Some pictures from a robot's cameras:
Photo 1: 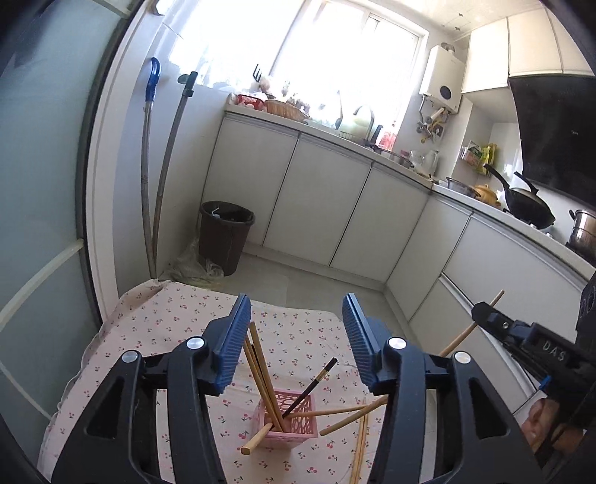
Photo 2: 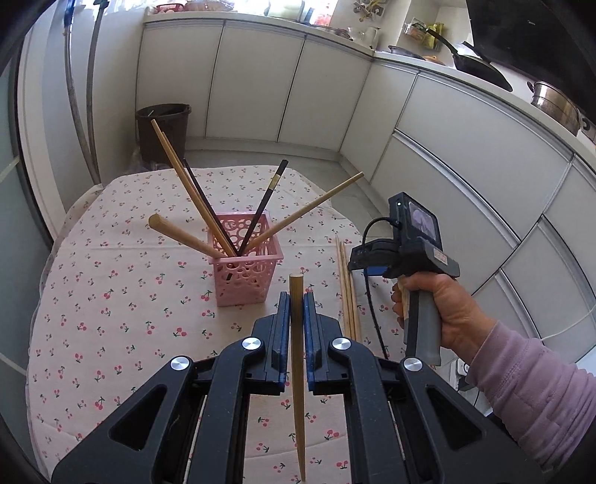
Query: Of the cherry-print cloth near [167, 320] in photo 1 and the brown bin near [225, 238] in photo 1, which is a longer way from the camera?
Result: In terms of distance to the camera, between the cherry-print cloth near [167, 320] in photo 1 and the brown bin near [225, 238] in photo 1 the larger belongs to the brown bin.
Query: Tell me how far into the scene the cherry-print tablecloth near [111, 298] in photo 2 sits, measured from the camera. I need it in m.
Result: Along the camera's viewing axis, the cherry-print tablecloth near [111, 298] in photo 2 is 0.233 m out.
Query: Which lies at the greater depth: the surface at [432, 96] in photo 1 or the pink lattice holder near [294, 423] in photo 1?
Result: Ranking the surface at [432, 96] in photo 1 and the pink lattice holder near [294, 423] in photo 1 by depth, the farther comes out as the surface at [432, 96] in photo 1.
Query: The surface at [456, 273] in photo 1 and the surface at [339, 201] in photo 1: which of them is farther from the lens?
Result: Ranking the surface at [456, 273] in photo 1 and the surface at [339, 201] in photo 1 by depth, the farther comes out as the surface at [339, 201] in photo 1.
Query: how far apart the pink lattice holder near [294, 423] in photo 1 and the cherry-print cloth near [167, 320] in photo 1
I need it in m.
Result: The real-world distance between the pink lattice holder near [294, 423] in photo 1 and the cherry-print cloth near [167, 320] in photo 1 is approximately 0.328 m.
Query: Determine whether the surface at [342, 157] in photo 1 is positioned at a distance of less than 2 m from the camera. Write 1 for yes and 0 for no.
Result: 1
